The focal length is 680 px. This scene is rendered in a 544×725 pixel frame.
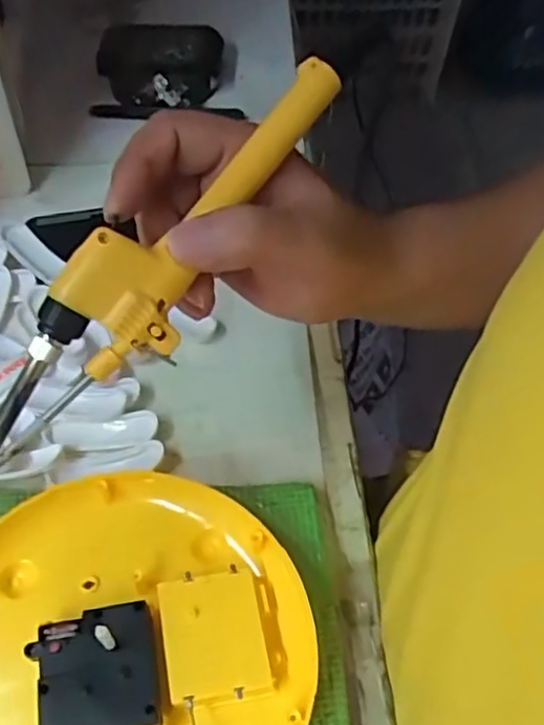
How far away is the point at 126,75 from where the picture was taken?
621mm

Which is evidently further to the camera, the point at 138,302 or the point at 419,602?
the point at 419,602

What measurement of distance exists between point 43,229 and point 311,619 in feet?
1.179

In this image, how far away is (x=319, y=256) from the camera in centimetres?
28.2

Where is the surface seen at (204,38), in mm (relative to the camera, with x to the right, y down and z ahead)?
(-63, -294, 652)

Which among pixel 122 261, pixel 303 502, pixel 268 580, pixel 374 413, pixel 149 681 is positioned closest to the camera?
pixel 122 261

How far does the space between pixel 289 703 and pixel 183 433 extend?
18.1 centimetres

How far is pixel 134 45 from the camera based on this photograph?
649mm

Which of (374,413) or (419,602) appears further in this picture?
(374,413)

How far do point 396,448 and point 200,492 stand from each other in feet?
2.486

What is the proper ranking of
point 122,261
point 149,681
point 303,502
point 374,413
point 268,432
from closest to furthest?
point 122,261
point 149,681
point 303,502
point 268,432
point 374,413

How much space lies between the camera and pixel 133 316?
0.267 meters

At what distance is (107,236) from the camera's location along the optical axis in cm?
26.5

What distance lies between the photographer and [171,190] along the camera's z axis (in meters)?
0.294

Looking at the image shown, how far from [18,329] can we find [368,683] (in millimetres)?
319

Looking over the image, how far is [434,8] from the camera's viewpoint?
5.260ft

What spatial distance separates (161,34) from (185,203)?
42.9 cm

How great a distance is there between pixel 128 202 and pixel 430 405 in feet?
2.821

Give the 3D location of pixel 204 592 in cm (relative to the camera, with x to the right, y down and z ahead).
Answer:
(-3.3, 11.4, 32.3)

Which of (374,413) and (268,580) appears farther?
(374,413)

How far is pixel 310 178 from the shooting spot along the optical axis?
0.973 feet

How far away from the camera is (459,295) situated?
363 mm

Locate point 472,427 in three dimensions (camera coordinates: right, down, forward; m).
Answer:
(0.083, 0.028, 0.285)
